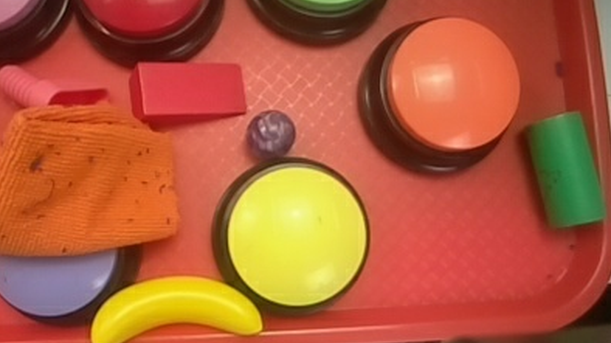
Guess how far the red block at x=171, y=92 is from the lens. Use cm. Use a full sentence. The red block at x=171, y=92 appears at a camera distance of 27.5 centimetres.
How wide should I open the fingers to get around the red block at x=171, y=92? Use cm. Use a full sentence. The width across the red block at x=171, y=92 works out to 3.2 centimetres.
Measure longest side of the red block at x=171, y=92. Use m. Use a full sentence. The real-world length of the red block at x=171, y=92 comes to approximately 0.063 metres.
